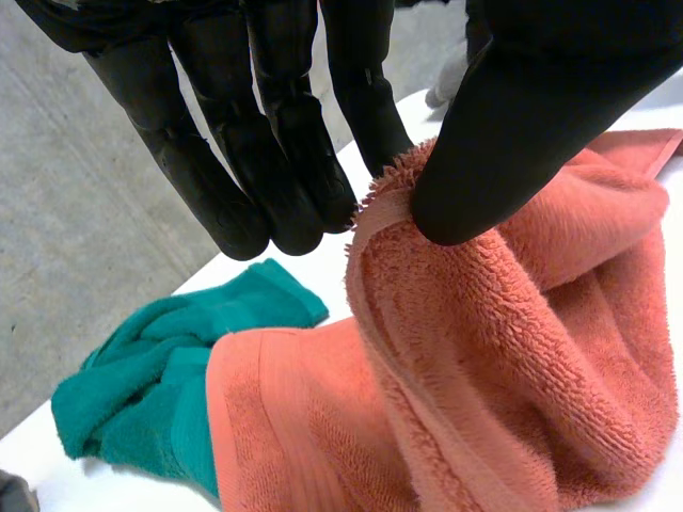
Prompt: At which pixel can you see a green cloth, and how far away, in m? Don't guess: give 'unknown' if it isn't shown.
Response: x=160, y=378, 0.37 m

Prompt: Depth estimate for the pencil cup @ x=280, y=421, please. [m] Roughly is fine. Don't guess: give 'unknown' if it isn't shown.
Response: unknown

Prompt: what is distance of the point at x=19, y=433 to the camera
[m] Roughly is fine.
Response: about 0.51 m

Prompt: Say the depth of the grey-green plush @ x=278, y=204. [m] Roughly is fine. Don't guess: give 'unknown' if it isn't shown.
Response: unknown

